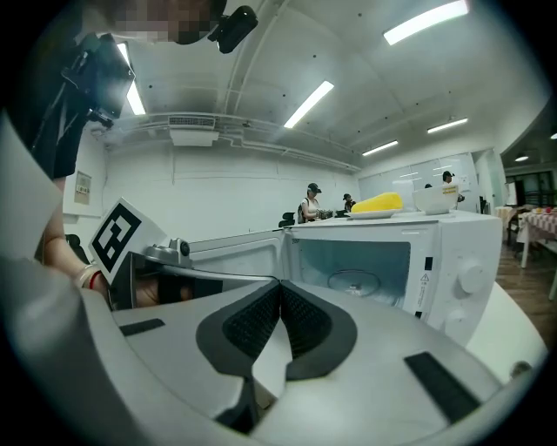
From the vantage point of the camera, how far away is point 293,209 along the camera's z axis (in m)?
3.749

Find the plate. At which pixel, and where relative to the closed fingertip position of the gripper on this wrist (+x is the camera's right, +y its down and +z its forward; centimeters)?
[355, 281], offset (25.4, 15.2, 27.2)

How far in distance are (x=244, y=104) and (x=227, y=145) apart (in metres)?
1.111

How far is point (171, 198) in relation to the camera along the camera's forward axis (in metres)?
2.456

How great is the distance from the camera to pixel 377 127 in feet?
9.936

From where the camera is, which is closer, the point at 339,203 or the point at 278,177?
the point at 278,177

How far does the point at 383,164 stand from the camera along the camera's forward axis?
13.184ft

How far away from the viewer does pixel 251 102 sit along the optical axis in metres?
2.308

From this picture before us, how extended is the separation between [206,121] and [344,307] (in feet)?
10.724

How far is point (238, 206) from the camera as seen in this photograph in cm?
311.4

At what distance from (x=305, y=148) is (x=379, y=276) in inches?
160.16

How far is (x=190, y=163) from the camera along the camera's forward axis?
8.734 ft

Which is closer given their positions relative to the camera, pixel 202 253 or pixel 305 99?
pixel 202 253

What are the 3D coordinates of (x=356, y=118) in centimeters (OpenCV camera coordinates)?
(208.5, -281.6, 279.1)

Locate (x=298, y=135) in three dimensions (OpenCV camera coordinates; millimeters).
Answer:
(522, -2433, 3386)

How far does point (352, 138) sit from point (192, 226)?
549.3cm

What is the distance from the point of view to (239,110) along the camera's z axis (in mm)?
2492

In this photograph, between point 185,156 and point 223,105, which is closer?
point 223,105
